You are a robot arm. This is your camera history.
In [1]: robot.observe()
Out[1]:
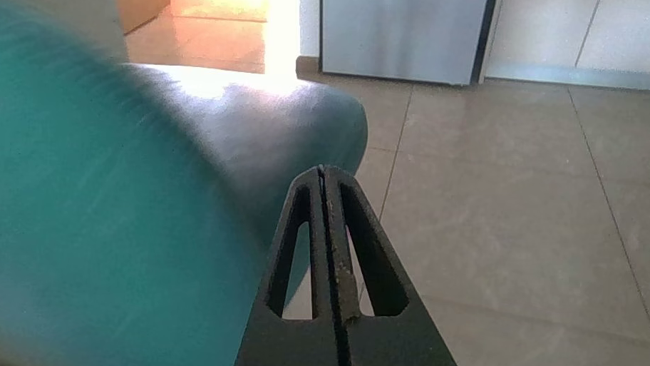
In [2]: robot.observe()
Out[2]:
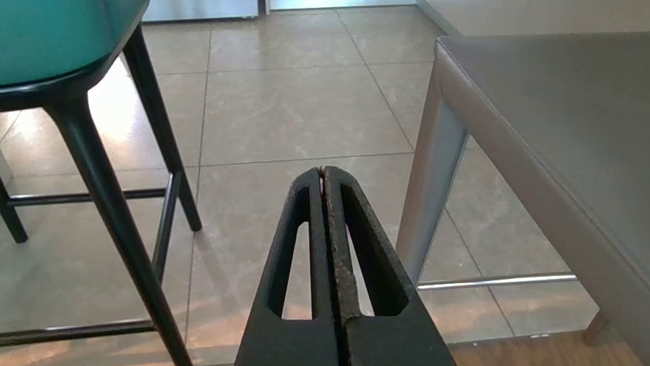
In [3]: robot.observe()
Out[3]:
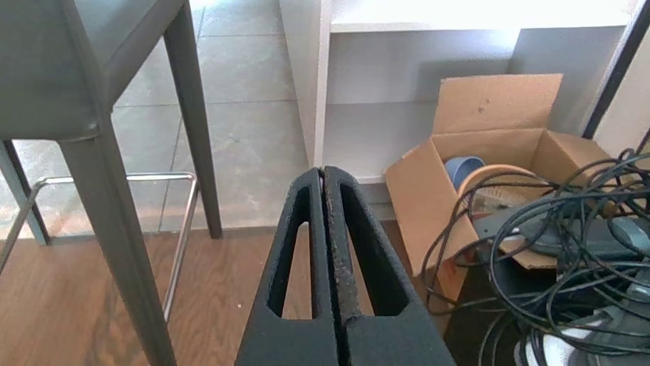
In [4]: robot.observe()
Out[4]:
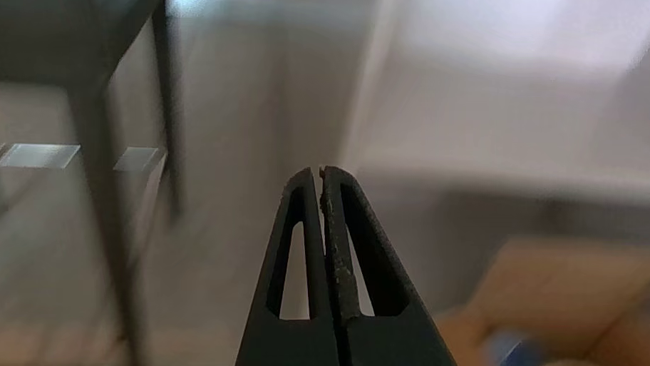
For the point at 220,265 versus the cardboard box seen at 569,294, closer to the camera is the cardboard box seen at 569,294.
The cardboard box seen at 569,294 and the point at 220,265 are 24.6 inches apart.
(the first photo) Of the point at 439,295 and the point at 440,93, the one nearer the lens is the point at 439,295.
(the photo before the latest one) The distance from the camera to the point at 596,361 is 19.4 inches.
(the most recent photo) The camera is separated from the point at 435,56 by 30.9 inches.
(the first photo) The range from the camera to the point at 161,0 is 105.4 inches.
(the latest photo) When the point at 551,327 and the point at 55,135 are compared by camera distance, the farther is the point at 55,135.
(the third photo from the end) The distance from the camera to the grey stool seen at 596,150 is 12.5 inches.
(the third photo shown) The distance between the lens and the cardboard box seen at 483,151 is 39.5 inches.
